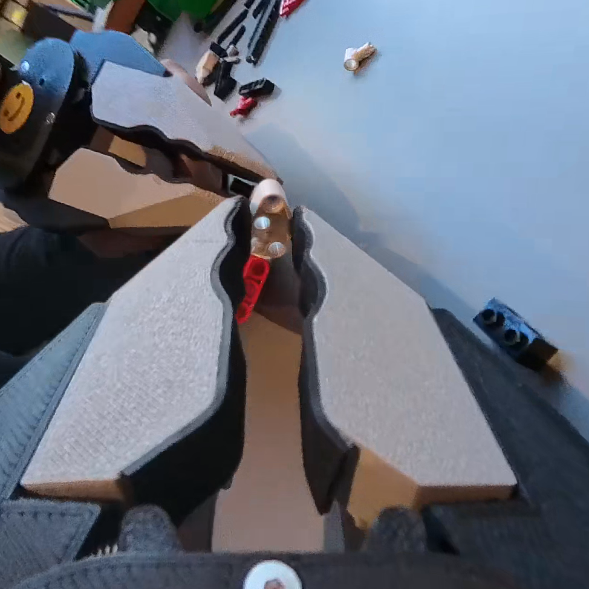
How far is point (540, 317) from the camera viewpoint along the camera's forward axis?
0.414 ft

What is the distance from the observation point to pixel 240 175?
0.17 metres

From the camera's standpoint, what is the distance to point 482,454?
0.07m

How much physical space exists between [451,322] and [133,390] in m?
0.06

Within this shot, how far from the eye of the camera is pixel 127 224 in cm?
18.0

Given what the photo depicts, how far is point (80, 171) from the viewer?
194mm

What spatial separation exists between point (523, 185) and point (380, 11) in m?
0.15

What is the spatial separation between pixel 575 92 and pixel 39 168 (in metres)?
0.20

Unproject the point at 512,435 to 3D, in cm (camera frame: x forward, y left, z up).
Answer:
(7.4, -3.1, -2.0)

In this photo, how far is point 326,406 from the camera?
0.08 metres

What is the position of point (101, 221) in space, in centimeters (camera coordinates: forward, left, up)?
(18.3, 7.5, 2.9)

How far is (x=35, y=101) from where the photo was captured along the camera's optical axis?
0.687 ft

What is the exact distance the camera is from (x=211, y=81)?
0.42 meters

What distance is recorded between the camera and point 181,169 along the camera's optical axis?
20.0 cm

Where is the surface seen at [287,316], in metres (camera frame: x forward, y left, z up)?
(0.210, 0.004, -0.008)
